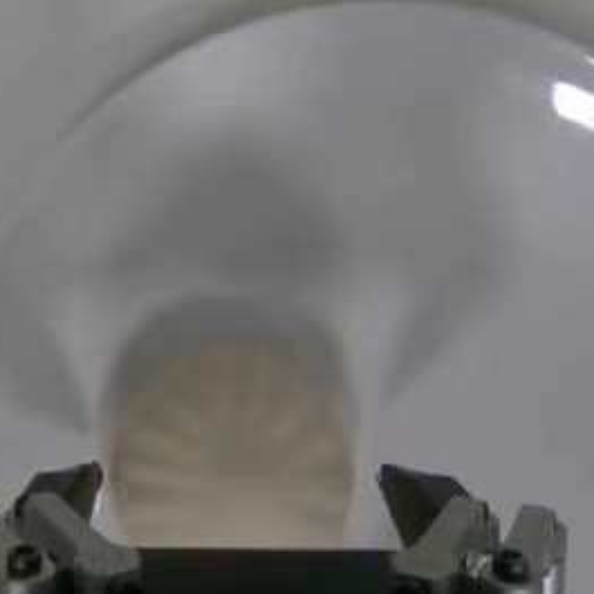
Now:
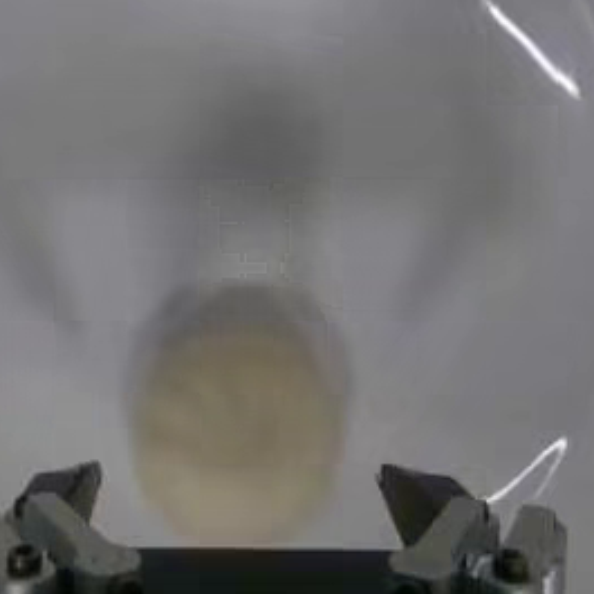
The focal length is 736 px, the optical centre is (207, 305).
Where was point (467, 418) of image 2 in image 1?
out of view
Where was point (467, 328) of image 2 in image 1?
out of view
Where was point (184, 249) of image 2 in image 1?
[361, 493]
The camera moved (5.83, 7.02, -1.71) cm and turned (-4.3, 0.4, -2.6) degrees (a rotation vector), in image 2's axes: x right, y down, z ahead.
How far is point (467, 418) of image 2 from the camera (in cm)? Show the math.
In image 1: out of view, so can't triangulate
Depth by eye ≈ 29.9 cm
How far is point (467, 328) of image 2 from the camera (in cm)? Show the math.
In image 1: out of view, so can't triangulate
Depth by eye ≈ 29.6 cm
